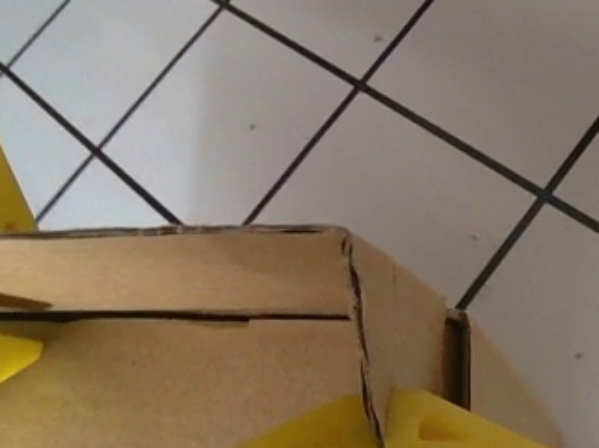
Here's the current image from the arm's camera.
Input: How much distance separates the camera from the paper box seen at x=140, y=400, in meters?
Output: 0.132 m.
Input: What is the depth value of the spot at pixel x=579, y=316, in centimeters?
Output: 25.7 cm.
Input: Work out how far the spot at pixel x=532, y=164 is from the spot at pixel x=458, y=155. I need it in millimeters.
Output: 31 mm.
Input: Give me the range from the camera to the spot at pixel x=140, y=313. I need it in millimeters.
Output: 133 mm.
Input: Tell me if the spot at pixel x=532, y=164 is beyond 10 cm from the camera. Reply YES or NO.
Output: YES.
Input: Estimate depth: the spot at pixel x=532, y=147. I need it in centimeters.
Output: 28.6 cm.
